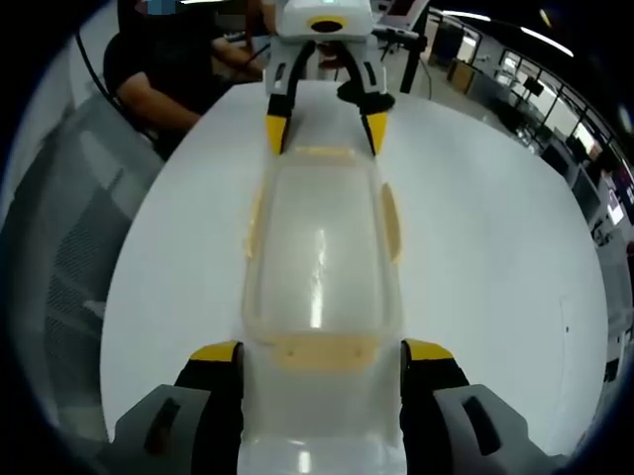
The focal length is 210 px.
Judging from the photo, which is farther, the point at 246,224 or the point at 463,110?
the point at 463,110

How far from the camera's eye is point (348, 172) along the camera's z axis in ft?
0.66

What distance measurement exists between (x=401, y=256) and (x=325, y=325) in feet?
0.27

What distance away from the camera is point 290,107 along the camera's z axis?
0.569 ft

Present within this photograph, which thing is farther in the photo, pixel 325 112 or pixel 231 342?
pixel 325 112

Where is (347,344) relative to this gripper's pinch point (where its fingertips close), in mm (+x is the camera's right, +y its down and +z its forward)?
(7, 13, 0)

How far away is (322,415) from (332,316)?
7.2 cm

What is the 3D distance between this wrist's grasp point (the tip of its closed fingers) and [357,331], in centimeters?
1.5

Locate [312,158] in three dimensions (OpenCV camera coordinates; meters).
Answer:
(-0.008, -0.090, 0.210)

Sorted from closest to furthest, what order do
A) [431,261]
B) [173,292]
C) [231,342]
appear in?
[231,342]
[173,292]
[431,261]

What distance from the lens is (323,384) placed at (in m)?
0.12

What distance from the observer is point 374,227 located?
0.17m

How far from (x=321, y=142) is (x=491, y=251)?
0.750 feet

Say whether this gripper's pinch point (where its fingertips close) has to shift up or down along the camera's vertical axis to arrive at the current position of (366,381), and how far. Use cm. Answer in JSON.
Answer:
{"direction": "down", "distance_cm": 3.7}

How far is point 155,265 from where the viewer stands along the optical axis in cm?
14.6

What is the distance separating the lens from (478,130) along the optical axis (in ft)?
1.03

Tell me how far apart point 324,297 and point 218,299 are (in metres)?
0.08

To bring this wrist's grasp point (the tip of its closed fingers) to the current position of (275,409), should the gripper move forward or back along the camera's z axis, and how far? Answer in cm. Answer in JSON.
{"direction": "back", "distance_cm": 2.3}

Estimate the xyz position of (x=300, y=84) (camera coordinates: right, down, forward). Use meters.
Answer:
(-0.038, -0.316, 0.328)

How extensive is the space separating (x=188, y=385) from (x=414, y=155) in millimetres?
296

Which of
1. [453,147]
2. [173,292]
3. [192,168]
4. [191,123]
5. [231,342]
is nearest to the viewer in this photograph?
[231,342]

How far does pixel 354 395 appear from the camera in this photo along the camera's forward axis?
0.365 feet

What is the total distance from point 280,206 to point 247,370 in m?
0.13

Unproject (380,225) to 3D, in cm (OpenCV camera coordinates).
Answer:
(5.2, -1.6, 17.3)

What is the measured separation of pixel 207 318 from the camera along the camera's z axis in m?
0.13

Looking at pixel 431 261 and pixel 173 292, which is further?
pixel 431 261

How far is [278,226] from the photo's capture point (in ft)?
0.55
